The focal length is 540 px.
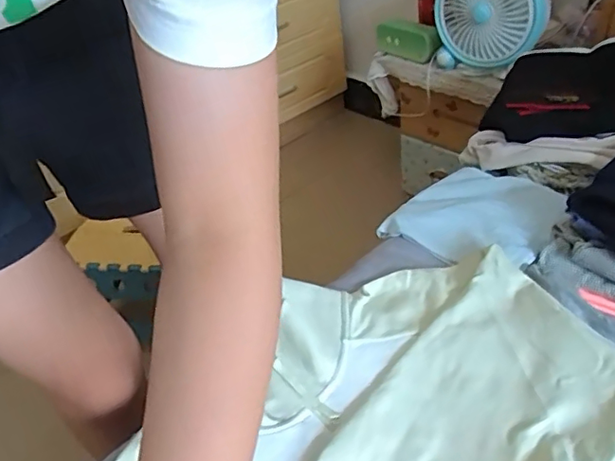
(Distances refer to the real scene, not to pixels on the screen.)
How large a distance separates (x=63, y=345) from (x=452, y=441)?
1.158 ft

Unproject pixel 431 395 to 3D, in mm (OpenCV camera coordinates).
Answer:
(114, 149, 493)

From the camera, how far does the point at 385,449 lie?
46.4 centimetres

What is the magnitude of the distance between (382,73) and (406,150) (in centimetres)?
24.1

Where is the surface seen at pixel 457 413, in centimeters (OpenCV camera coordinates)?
(13.3, 15.9, 47.5)

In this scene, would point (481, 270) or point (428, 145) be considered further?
point (428, 145)

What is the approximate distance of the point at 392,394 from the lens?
0.499 metres

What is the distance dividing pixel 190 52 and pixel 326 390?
37.3 centimetres

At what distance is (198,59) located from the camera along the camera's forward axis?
227 millimetres

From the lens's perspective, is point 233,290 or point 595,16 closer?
point 233,290

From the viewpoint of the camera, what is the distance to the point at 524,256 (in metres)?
0.604

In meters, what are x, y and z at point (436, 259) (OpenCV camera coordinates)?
(0.157, 0.034, 0.643)

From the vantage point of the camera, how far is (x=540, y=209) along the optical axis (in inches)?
25.97

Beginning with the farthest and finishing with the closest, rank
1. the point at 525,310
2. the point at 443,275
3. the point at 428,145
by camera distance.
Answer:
the point at 428,145, the point at 443,275, the point at 525,310

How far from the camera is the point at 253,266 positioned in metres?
0.274

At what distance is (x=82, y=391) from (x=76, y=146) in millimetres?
225

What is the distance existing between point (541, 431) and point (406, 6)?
3.796 feet

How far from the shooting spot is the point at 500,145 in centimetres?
74.5

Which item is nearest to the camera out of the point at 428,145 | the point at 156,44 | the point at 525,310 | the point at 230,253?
the point at 156,44

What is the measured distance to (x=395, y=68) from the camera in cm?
116.8

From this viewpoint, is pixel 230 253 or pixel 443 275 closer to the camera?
pixel 230 253

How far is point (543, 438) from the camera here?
17.21 inches
